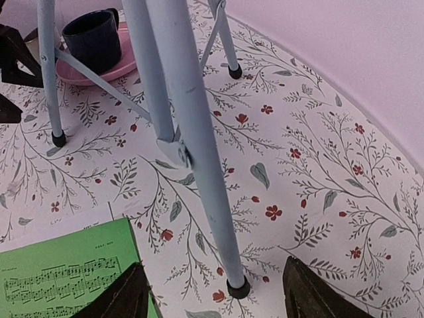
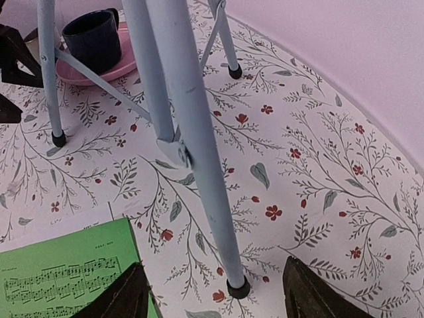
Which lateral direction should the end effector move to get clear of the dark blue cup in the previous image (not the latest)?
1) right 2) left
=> 1
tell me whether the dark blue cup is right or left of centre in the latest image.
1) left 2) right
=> 1
